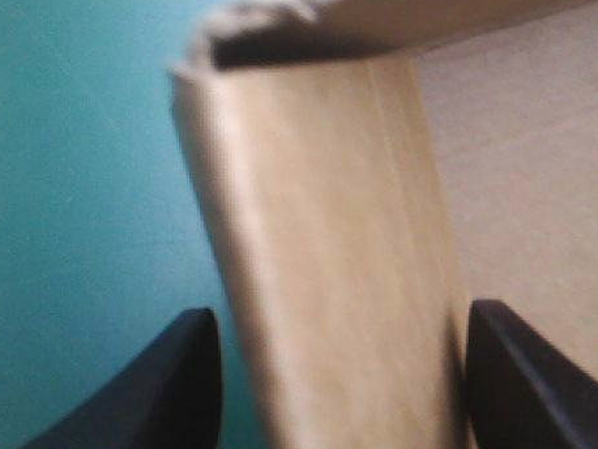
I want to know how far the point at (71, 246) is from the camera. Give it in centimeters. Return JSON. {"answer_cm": 27.5}
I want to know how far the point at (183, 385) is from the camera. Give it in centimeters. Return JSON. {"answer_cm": 9.8}
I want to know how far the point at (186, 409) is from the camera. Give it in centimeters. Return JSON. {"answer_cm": 10.0}
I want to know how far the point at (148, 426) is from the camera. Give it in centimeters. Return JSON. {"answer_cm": 8.4}
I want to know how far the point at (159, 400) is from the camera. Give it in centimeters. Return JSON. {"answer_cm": 8.9}
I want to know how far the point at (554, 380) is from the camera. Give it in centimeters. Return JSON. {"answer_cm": 8.7}
